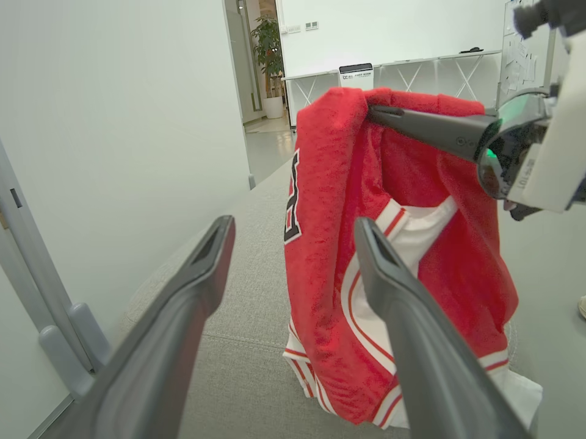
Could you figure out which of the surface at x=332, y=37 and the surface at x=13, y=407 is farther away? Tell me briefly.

That would be the surface at x=332, y=37.

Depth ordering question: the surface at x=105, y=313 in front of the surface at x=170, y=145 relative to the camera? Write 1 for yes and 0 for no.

1

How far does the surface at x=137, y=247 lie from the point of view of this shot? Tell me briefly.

It's roughly 29.0 inches from the lens.

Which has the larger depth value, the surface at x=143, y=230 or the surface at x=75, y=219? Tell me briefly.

Probably the surface at x=143, y=230.

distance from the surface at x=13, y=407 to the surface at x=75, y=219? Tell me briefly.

13.4 inches

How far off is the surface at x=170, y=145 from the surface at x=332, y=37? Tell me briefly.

approx 106.4 inches

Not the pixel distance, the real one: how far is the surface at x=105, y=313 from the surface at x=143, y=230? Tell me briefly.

Somewhere around 8.3 inches.

